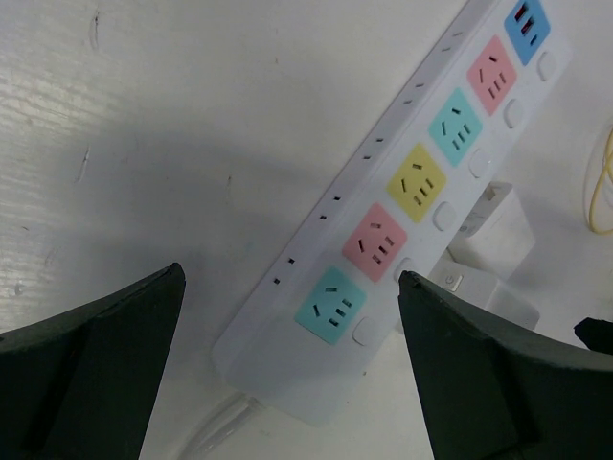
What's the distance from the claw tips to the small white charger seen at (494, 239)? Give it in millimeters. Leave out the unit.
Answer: 168
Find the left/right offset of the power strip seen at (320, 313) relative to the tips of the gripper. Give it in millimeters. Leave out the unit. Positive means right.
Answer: +14
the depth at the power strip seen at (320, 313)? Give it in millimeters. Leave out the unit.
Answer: 196
